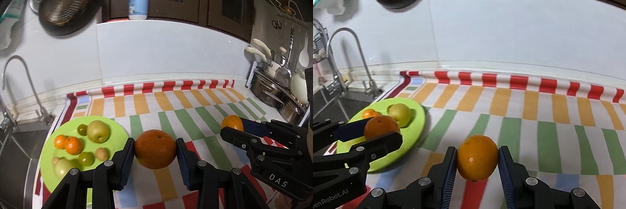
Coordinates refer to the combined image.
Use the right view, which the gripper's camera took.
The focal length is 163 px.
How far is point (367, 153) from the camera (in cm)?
10.2
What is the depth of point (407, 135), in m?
0.28
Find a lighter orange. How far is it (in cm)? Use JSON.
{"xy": [477, 157], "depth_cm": 10.3}
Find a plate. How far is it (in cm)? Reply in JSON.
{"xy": [417, 115], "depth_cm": 32.1}
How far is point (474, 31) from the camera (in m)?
0.37
